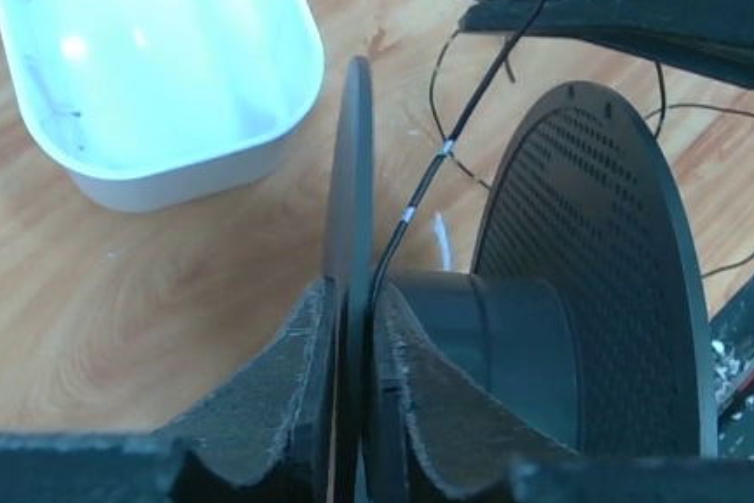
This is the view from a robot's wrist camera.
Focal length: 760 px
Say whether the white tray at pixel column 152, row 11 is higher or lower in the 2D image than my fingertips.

higher

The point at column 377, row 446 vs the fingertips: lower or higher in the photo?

lower

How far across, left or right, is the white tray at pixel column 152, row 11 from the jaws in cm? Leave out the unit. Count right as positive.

-9.2

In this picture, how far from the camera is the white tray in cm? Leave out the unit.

33.8

